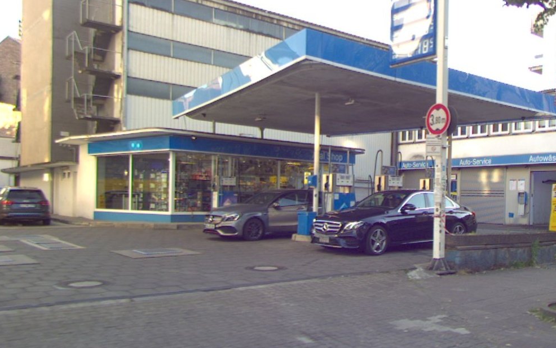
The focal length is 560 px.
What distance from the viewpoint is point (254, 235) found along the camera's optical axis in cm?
1558

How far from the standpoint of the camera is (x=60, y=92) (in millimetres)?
31339

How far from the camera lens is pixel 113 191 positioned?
26.3 m

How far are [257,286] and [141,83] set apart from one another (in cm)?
2144

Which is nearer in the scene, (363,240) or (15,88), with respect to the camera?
(363,240)

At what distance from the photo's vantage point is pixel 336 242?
12.4m

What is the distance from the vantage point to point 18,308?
6.77 meters

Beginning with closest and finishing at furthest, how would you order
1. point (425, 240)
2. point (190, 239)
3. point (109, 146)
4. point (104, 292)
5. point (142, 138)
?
1. point (104, 292)
2. point (425, 240)
3. point (190, 239)
4. point (142, 138)
5. point (109, 146)

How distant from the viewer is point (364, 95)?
16.5 meters

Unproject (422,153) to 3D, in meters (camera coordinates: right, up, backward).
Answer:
(9.48, 1.26, -35.82)

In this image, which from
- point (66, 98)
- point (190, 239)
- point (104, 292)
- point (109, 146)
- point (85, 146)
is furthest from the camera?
point (66, 98)

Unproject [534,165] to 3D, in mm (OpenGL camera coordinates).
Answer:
(14125, 465, -29471)

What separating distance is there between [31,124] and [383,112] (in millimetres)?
23422

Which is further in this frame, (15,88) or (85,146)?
(15,88)

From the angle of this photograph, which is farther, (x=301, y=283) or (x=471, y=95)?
(x=471, y=95)

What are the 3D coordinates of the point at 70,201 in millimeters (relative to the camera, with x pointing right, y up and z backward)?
(-9494, -1252, -27271)

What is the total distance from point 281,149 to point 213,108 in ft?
14.6

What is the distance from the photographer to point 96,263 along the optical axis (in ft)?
35.3

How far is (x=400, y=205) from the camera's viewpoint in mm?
12857

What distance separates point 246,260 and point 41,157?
2451cm

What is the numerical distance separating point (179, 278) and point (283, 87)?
26.3 feet

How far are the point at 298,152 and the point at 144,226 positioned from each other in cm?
707

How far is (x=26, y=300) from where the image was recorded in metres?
7.22
